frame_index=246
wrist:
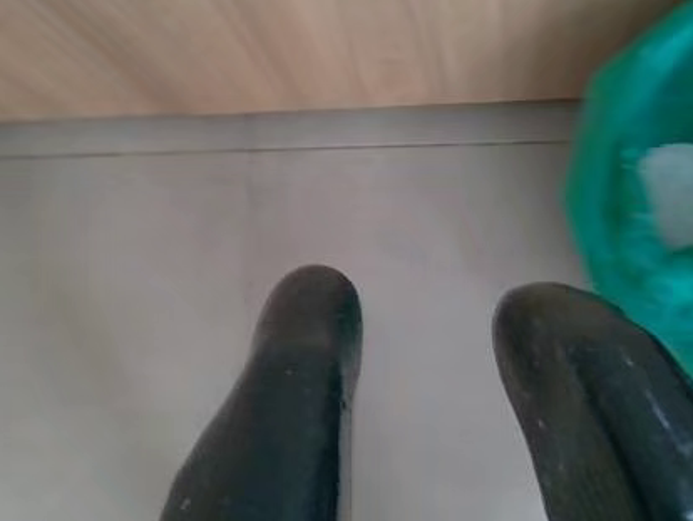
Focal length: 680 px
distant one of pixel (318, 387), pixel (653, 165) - Pixel (653, 165)
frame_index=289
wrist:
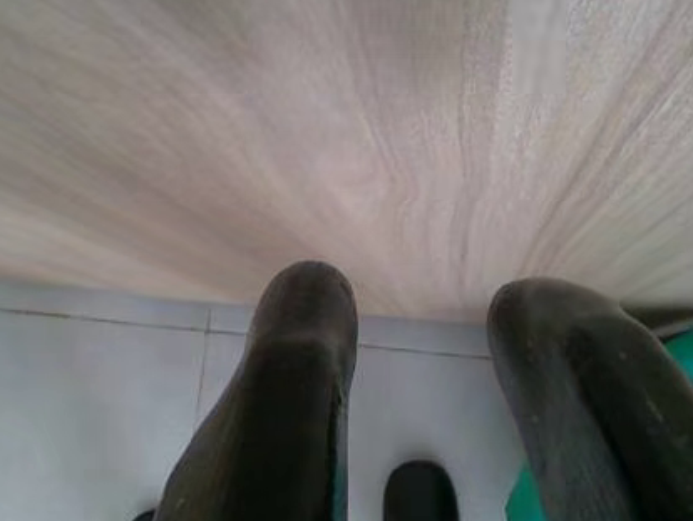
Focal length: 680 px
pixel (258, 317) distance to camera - 9.2 cm
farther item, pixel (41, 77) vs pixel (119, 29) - Pixel (41, 77)
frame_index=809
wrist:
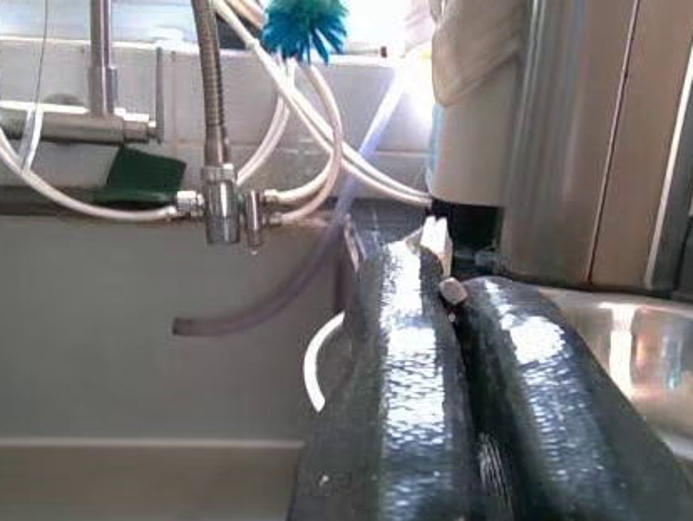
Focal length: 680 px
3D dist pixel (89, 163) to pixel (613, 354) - 46.6 cm
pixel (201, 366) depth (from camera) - 59.3 cm
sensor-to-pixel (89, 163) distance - 57.7 cm
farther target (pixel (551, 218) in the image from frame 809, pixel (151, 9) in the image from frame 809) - Pixel (151, 9) in the image from frame 809
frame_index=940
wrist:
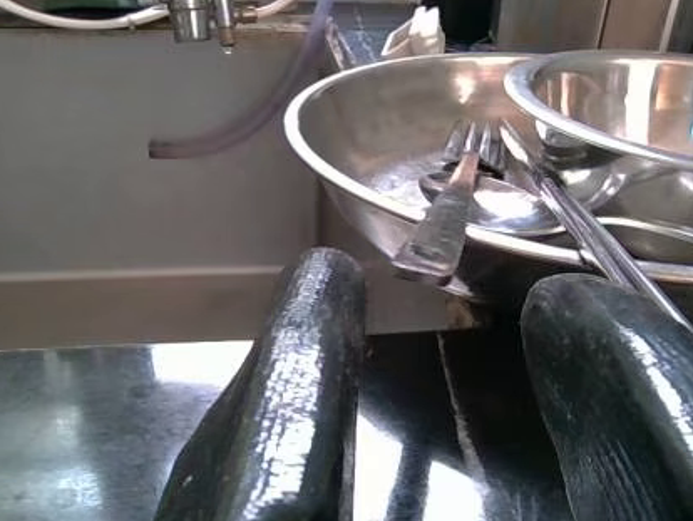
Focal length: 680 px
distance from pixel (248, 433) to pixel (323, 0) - 49.3 cm
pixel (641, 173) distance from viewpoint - 17.4 cm
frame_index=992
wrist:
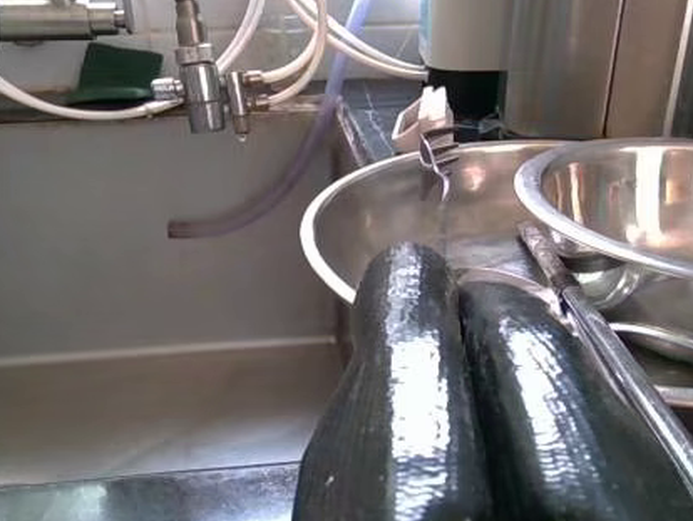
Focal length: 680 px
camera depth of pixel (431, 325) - 7.4 cm
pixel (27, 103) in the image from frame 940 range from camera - 52.1 cm
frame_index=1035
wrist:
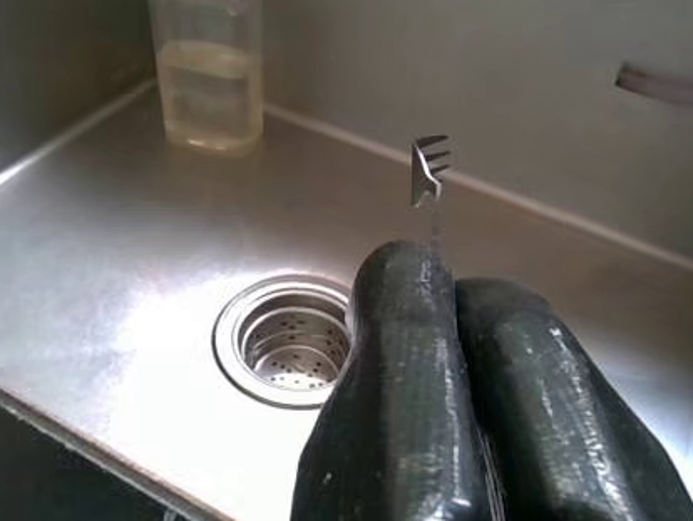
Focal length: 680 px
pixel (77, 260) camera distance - 44.2 cm
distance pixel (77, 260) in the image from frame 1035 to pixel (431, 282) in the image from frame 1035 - 40.5 cm
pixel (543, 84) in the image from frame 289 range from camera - 14.2 cm
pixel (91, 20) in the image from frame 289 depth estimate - 13.3 cm
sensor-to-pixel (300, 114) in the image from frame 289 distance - 16.9 cm
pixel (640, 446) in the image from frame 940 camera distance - 6.4 cm
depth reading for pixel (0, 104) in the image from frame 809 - 53.4 cm
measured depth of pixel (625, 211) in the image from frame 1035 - 47.4 cm
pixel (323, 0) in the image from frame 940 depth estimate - 50.7 cm
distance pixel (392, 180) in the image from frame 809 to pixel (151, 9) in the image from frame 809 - 26.7 cm
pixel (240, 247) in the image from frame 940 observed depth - 59.9 cm
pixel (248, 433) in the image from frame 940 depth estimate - 6.1 cm
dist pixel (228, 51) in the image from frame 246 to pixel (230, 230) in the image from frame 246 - 20.3 cm
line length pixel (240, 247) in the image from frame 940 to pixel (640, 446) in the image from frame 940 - 55.0 cm
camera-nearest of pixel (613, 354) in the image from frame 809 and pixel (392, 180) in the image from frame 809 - Pixel (613, 354) in the image from frame 809
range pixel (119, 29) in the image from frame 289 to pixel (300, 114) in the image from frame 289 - 4.8 cm
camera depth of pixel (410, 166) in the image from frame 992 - 26.6 cm
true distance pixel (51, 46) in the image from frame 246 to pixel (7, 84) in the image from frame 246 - 14.0 cm
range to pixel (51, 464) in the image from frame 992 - 49.1 cm
